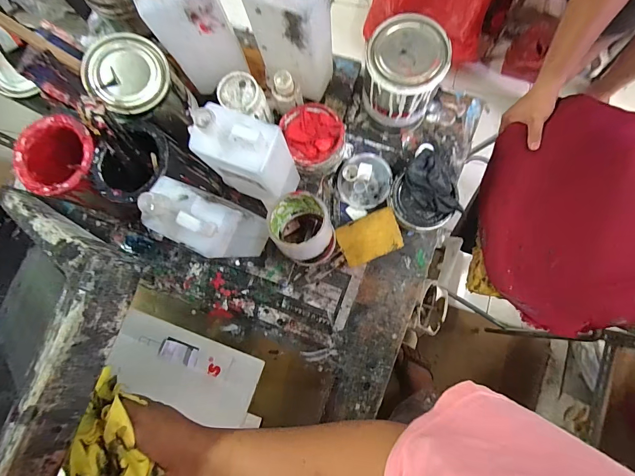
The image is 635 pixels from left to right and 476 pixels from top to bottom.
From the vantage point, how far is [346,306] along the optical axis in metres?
0.55

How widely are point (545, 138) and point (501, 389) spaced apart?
3.078 feet

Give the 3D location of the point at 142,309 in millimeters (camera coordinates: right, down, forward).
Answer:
(-295, 120, 572)

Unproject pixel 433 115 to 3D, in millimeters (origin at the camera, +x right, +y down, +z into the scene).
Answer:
(199, -210, 583)

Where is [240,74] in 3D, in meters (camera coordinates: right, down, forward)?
(-0.113, -0.240, 0.496)

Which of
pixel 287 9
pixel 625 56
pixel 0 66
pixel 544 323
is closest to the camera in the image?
pixel 287 9

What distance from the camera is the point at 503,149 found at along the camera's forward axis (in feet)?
2.15

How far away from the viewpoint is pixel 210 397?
0.55m

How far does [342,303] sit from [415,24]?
416mm

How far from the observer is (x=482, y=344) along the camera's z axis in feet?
4.05

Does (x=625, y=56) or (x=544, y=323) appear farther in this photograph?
(x=625, y=56)

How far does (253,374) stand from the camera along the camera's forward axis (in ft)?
1.81

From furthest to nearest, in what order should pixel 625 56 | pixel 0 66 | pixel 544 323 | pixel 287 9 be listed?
pixel 625 56
pixel 544 323
pixel 0 66
pixel 287 9

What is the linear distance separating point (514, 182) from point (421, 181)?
0.24m

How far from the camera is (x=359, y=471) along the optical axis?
319 millimetres

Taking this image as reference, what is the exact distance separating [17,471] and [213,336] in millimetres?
324

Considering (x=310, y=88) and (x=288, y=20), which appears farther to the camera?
(x=310, y=88)

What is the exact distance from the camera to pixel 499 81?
4.545 feet

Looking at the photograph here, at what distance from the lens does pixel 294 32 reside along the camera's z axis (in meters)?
0.44

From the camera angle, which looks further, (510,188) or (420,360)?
(420,360)

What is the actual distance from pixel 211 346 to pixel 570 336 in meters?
0.65

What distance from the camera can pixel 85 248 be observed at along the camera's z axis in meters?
0.27

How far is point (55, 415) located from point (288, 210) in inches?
13.71
